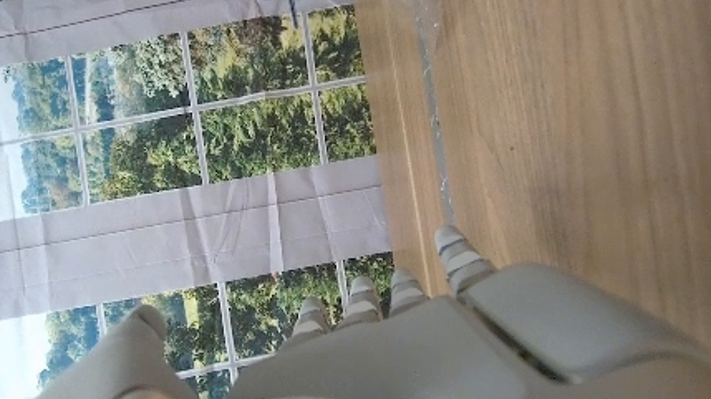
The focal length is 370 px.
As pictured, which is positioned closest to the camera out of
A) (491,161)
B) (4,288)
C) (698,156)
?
(698,156)

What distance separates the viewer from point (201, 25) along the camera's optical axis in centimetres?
59.0

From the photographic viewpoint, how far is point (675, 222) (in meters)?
0.151

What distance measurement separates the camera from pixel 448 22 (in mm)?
308

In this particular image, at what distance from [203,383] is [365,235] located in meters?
0.346

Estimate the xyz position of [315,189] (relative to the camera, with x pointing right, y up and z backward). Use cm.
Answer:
(-7.0, 1.4, -60.5)

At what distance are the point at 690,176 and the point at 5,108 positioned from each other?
2.610 feet

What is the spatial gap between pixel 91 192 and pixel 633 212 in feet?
2.145

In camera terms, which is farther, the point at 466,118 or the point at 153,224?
the point at 153,224

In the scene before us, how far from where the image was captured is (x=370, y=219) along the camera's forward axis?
0.618m

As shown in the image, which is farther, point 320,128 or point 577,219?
point 320,128

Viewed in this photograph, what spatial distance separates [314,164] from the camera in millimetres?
608

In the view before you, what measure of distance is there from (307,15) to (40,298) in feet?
1.990

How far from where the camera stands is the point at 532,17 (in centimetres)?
21.3

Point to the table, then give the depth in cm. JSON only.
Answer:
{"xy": [633, 108], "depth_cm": 16.3}

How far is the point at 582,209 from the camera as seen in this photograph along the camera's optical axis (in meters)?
0.194

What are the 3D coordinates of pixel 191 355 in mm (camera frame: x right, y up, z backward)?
(-266, -231, -543)

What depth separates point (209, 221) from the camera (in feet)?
1.865
